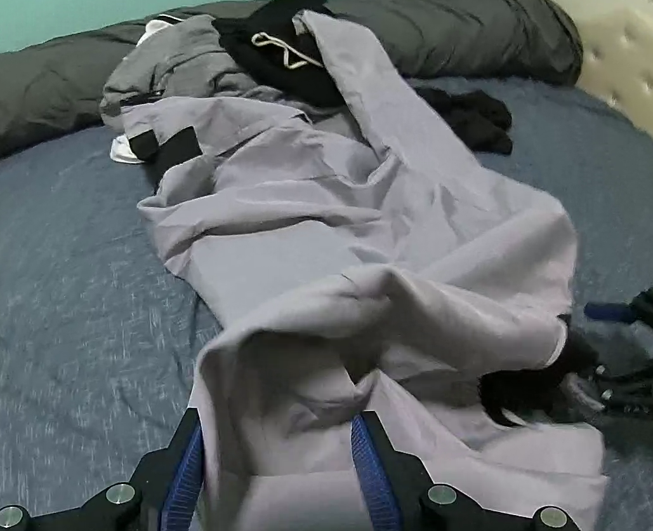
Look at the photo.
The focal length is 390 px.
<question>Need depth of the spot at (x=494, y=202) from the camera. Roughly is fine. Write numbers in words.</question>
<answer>Forty-two centimetres.</answer>
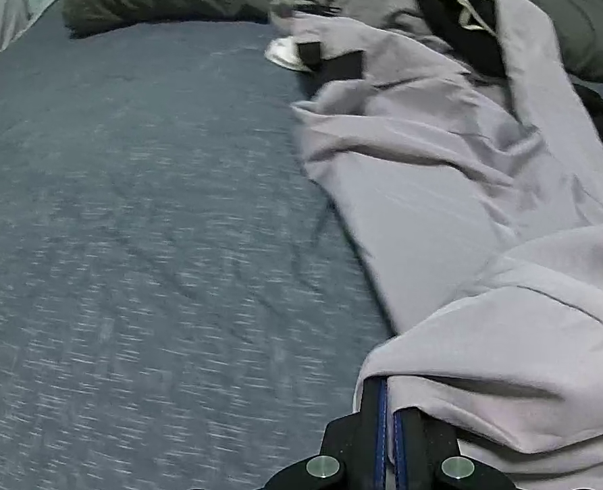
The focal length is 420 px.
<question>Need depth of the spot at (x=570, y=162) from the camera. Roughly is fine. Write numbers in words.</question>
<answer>Forty-three centimetres.</answer>
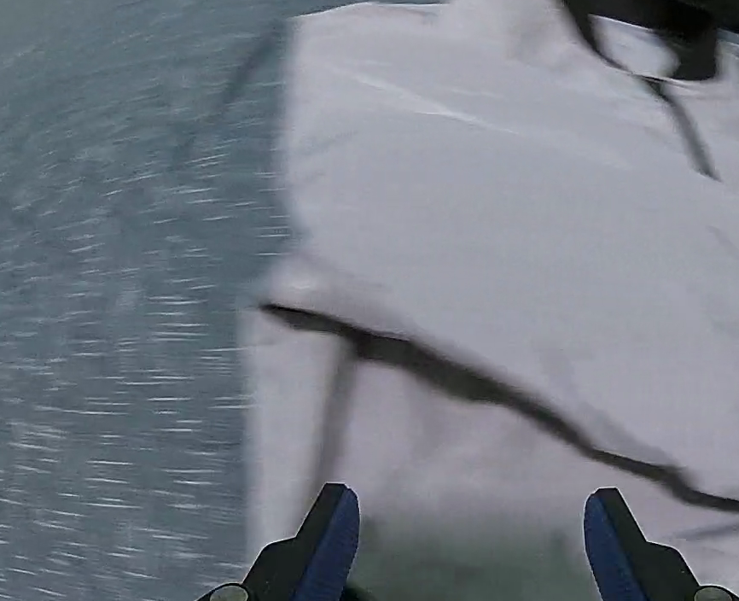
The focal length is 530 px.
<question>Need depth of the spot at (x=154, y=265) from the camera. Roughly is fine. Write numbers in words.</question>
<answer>Twenty centimetres.</answer>
